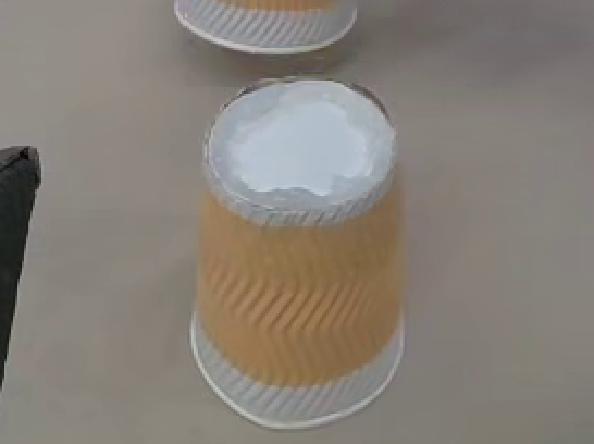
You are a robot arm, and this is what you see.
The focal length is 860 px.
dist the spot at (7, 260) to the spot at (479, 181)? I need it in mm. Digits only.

252

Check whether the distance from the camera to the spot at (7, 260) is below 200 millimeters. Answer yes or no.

Yes

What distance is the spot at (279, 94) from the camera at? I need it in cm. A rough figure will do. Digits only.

23

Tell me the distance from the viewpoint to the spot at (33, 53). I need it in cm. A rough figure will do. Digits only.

38

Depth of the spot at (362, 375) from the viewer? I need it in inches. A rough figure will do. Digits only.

10

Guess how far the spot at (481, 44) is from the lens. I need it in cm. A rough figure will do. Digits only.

38

